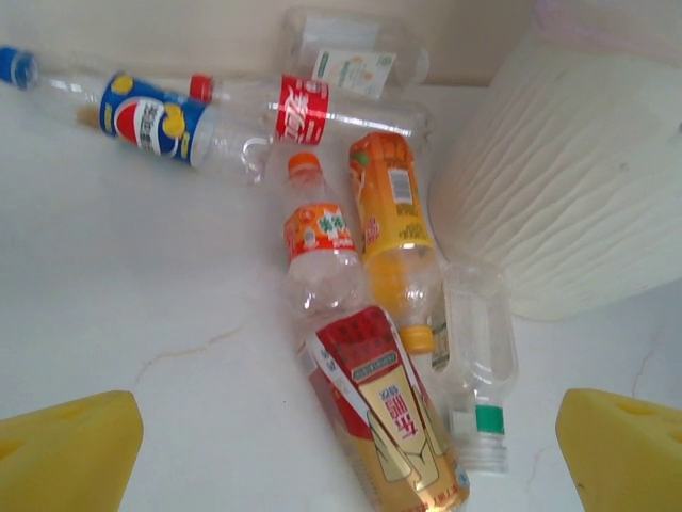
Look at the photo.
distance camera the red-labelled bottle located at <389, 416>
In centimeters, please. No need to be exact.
27 centimeters or so.
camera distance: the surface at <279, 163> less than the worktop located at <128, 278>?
No.
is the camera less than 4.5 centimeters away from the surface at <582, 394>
No.
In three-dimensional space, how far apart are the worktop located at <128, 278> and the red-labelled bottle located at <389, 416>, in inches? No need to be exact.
Best guess: 9 inches.
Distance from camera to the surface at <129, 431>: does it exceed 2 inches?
Yes.
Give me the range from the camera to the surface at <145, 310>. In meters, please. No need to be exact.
That's 0.32 meters.
